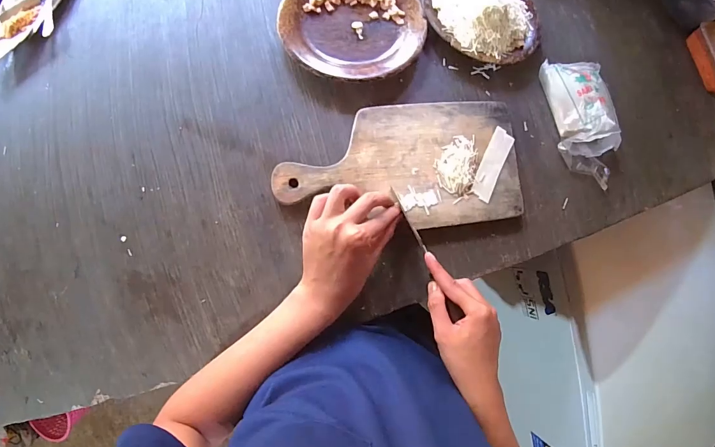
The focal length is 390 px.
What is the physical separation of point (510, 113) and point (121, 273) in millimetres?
585

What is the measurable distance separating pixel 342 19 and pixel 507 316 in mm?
802

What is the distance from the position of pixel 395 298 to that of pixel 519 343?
0.617m

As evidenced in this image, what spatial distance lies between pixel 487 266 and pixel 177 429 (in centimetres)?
43.6

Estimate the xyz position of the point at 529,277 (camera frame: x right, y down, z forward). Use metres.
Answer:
(0.373, 0.112, 0.787)

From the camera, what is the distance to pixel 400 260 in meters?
0.502

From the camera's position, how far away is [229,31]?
1.579ft

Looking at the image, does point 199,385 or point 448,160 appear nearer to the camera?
point 199,385

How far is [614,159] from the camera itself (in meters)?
0.544

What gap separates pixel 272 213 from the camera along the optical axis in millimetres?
478

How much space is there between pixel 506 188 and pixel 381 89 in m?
0.213

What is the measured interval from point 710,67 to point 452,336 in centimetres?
89.0

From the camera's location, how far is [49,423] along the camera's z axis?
108.4 centimetres

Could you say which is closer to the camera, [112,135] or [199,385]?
[199,385]

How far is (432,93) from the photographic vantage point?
0.510 m

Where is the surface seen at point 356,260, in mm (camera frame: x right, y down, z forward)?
(-1, 39, 414)

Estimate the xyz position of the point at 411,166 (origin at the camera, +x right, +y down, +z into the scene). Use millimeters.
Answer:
(67, -72, 488)

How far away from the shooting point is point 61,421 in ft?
3.617

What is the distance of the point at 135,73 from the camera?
0.463 metres

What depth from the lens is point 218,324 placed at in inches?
18.25
